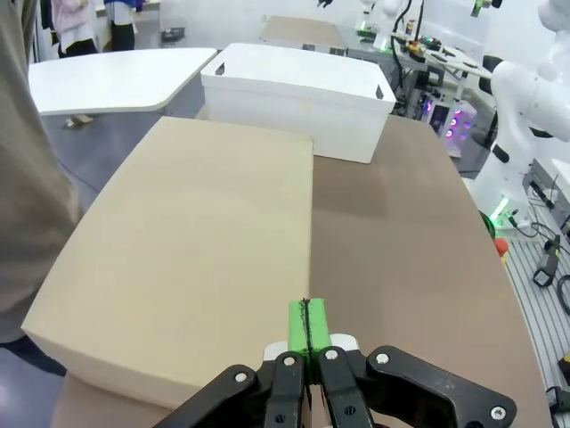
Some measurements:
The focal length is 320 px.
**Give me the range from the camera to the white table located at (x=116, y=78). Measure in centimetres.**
It's roughly 87.5 centimetres from the lens.

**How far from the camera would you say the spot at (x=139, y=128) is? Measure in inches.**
93.6 inches from the camera.

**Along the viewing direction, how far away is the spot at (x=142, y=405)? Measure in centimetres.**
Roughly 26.1 centimetres.

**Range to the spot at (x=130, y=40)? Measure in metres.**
Close to 2.346 metres.

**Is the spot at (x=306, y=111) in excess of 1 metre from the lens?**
Nope.

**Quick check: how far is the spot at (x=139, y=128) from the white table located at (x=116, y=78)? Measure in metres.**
Straight line: 1.685 metres.

